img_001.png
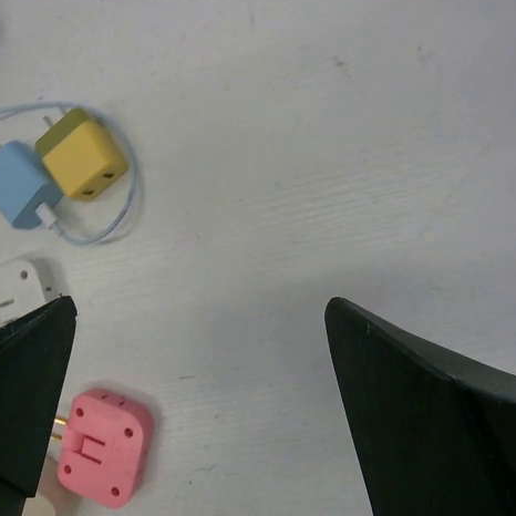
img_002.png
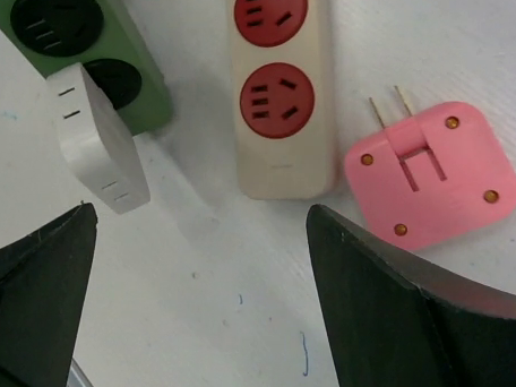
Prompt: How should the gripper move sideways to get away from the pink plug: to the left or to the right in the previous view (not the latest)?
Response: Right

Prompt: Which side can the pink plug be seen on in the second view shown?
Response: Right

